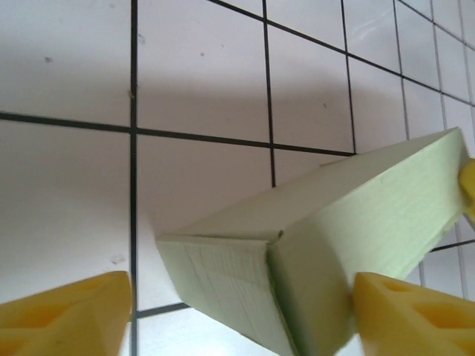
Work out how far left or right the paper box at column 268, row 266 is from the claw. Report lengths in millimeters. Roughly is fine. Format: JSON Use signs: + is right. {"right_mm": 8}
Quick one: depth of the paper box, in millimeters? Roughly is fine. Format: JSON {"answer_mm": 81}
